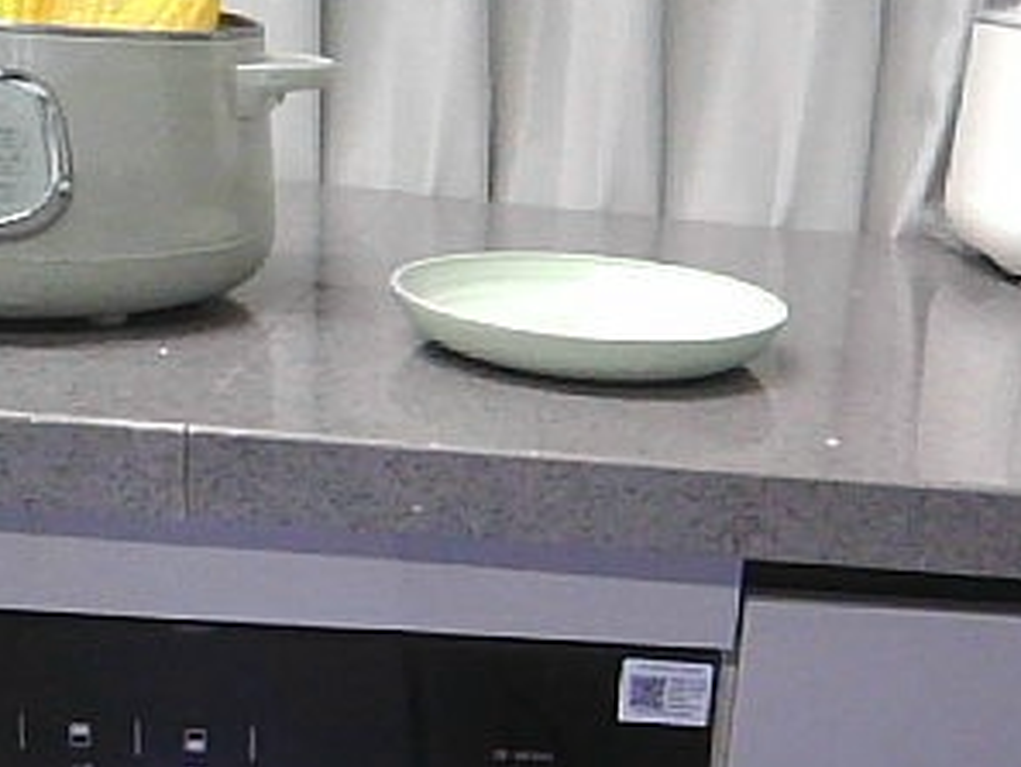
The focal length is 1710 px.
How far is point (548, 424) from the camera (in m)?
0.75
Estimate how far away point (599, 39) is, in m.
1.25
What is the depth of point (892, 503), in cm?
72.8
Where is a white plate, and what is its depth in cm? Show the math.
Position in the image: (716, 331)
Edge pixels: (401, 302), (775, 333)
Size in the image = √((775 − 401)² + (333 − 302)²) = 375 px
Actual size ≈ 18.3 cm
Distance = focal length × actual size ÷ size in the image = 1710 × 18.3 ÷ 375 = 83.4 cm
